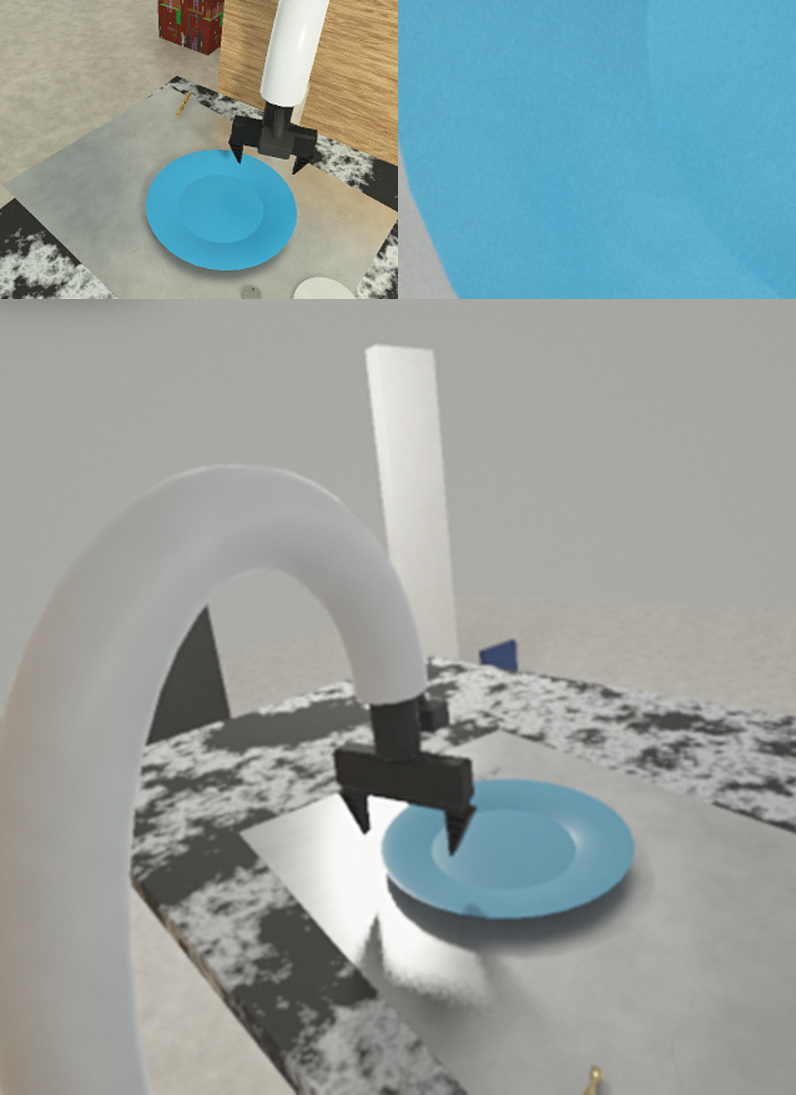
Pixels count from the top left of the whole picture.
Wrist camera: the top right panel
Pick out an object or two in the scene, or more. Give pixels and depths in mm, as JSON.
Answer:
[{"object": "plate", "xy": [780, 175], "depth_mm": 125}]

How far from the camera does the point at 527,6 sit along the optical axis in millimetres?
125

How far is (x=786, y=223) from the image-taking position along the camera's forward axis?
12.4 centimetres

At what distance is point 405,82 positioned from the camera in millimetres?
123

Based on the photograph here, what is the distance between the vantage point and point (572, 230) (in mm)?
124

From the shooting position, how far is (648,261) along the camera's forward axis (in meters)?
0.12

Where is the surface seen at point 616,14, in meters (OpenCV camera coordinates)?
(0.005, -0.029, 0.127)

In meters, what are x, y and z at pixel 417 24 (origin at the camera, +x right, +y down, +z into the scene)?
(-0.035, -0.025, 0.123)

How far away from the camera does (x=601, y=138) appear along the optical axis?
126 mm

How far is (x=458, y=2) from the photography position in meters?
0.12

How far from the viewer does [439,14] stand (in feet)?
0.41
